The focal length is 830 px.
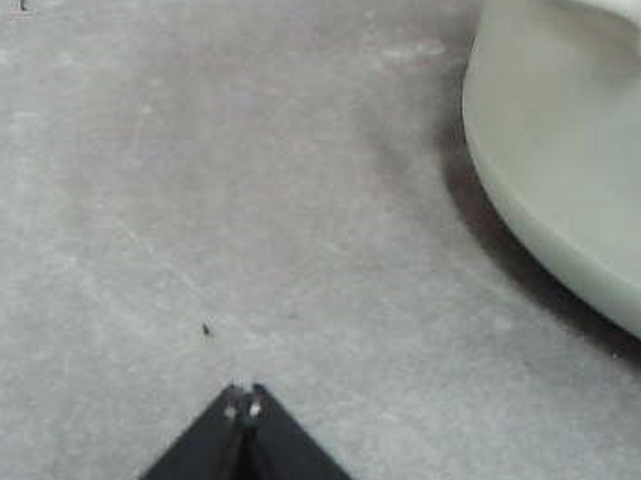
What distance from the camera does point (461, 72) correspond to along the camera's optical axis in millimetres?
406

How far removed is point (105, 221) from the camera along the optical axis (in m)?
0.302

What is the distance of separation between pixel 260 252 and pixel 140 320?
0.171 feet

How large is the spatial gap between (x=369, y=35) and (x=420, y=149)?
0.107m

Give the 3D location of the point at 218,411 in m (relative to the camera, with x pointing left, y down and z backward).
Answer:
(0.015, 0.024, -0.118)

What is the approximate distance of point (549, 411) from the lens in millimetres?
250

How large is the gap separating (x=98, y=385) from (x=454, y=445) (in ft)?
0.339

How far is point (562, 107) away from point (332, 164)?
0.378 ft

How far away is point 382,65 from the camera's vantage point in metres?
0.409

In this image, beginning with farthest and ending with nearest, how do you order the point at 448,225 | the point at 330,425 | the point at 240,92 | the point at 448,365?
the point at 240,92 > the point at 448,225 > the point at 448,365 > the point at 330,425

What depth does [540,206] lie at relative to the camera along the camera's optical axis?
263mm

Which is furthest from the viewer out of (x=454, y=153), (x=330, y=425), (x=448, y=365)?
(x=454, y=153)

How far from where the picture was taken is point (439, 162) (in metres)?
0.345

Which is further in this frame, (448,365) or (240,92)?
(240,92)

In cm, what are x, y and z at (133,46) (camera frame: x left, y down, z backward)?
(9.3, -9.7, -41.1)

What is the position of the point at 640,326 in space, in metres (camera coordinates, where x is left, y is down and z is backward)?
(-0.091, 0.025, -0.250)

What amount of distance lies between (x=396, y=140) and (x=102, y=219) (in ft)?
0.425

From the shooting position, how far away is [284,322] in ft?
0.880

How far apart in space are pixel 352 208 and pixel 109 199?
0.092 meters

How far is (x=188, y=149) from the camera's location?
34.3cm

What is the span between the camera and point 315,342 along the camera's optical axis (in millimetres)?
263

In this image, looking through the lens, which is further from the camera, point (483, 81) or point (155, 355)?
point (483, 81)
